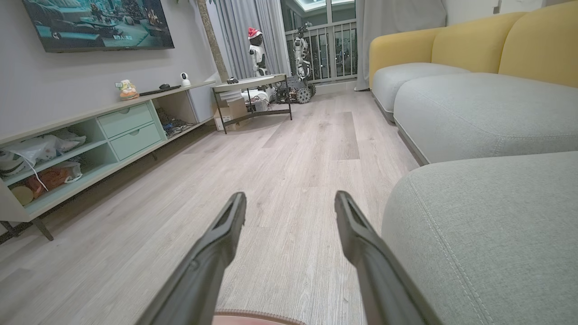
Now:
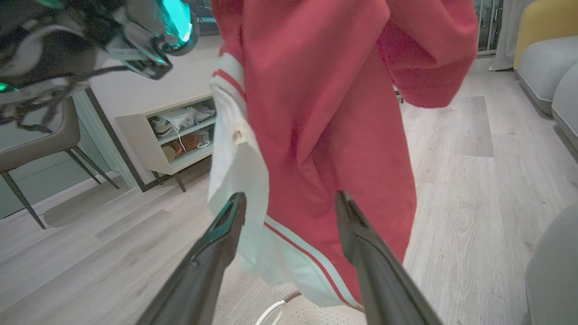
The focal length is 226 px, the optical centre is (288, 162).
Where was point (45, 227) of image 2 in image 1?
out of view
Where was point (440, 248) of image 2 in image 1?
[326, 240]
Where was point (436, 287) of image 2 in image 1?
[325, 275]
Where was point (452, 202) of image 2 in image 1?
[333, 200]
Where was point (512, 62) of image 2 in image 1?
[368, 84]
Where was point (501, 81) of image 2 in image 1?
[362, 99]
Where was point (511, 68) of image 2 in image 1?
[368, 89]
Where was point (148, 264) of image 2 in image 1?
out of view
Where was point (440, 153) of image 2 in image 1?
[323, 159]
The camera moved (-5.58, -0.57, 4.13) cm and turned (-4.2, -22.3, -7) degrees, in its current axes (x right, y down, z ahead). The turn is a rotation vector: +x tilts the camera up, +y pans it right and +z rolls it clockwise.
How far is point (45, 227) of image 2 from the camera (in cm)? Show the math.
In image 1: out of view, so can't triangulate
Depth by eye ≈ 135.4 cm
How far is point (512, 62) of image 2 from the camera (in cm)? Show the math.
In image 1: (368, 84)
Lens distortion: too large to triangulate
Depth by eye ≈ 234.6 cm
